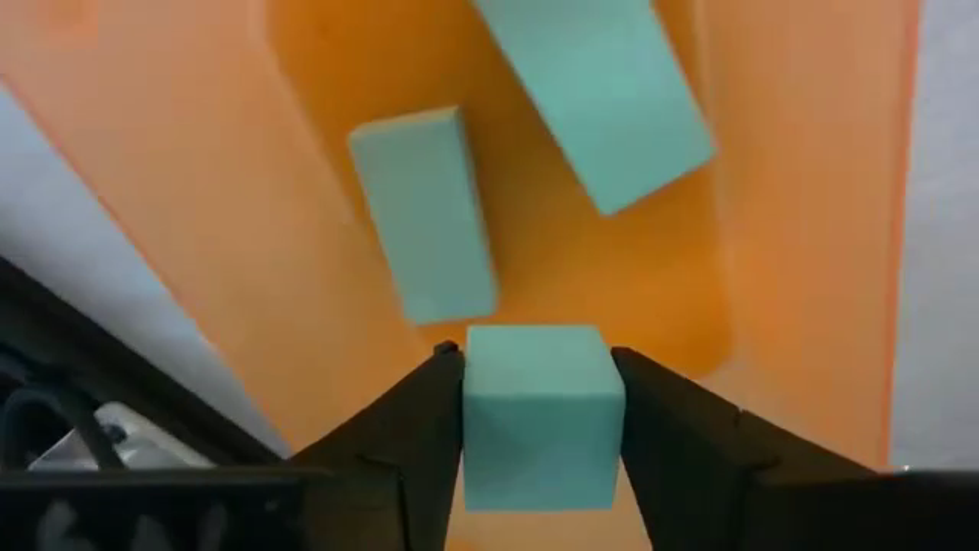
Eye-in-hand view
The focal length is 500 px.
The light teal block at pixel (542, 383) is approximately 2.8 centimetres in width.
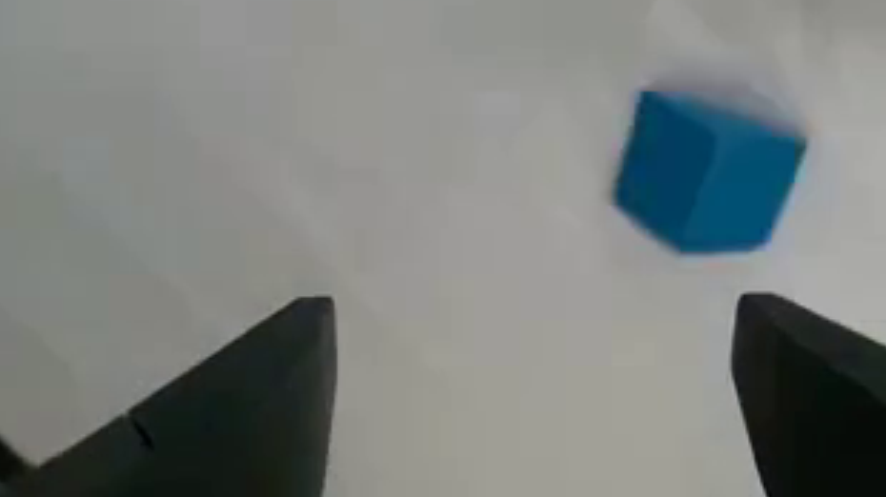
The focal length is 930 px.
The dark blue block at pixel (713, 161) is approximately 3.9 centimetres in width.
